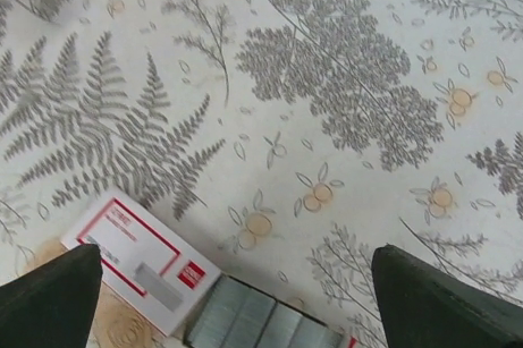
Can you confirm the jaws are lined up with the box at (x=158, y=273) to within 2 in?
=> no
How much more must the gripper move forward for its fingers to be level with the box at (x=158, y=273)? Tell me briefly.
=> Along the tool axis, the box at (x=158, y=273) sits beyond the tool tip by 3.6 cm.
